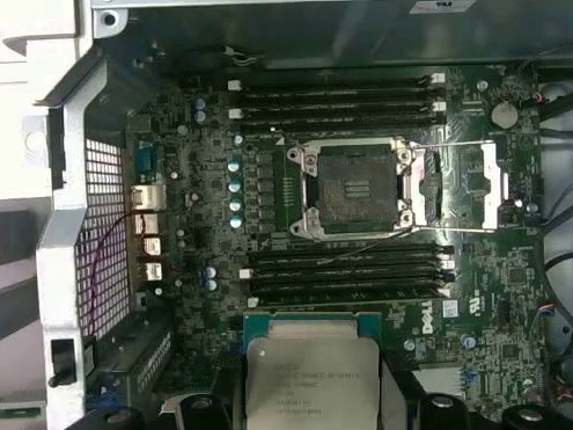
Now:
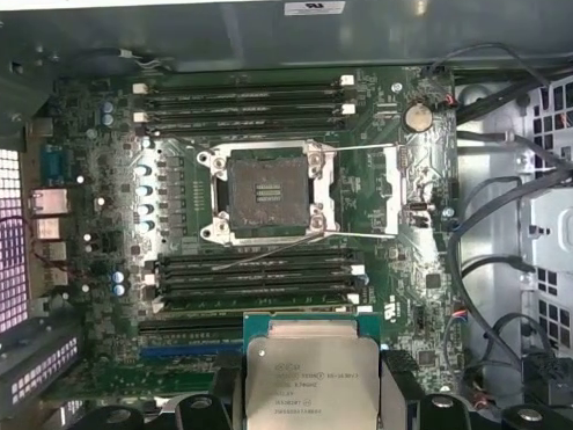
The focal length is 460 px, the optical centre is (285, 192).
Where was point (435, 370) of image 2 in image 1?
[519, 363]
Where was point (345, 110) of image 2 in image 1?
[437, 107]
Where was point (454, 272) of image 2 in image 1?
[539, 267]
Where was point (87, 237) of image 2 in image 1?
[180, 232]
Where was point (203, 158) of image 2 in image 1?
[293, 154]
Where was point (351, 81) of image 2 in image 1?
[442, 79]
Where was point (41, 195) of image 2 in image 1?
[140, 190]
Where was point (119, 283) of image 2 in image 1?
[211, 278]
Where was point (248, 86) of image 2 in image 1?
[337, 83]
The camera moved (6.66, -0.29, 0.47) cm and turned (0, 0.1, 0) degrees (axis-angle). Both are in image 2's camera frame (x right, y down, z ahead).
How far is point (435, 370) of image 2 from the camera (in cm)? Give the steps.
Same point in image 1: (519, 363)
Lens distortion: small
With the camera's turn undone = (519, 363) rotated by (0, -0.1, 0) degrees = (518, 363)
Disparity in x = 518 − 435 = 83 px
Pixels from centre = 518 − 285 = 233 px
Depth = (focal length × move right − pixels from centre × move ahead) ÷ disparity = (460 × 6.66 − 233 × 0.47) ÷ 83 = (3063.6 − 109.51) ÷ 83 = 2954.09 ÷ 83 = 35.6 cm
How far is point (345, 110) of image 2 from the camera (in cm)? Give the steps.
Same point in image 1: (437, 107)
Lens distortion: small
With the camera's turn undone = (437, 107) rotated by (0, -0.1, 0) degrees = (436, 107)
Disparity in x = 436 − 345 = 91 px
Pixels from centre = 436 − 285 = 151 px
Depth = (focal length × move right − pixels from centre × move ahead) ÷ disparity = (460 × 6.66 − 151 × 0.47) ÷ 91 = (3063.6 − 70.97) ÷ 91 = 2992.63 ÷ 91 = 32.9 cm
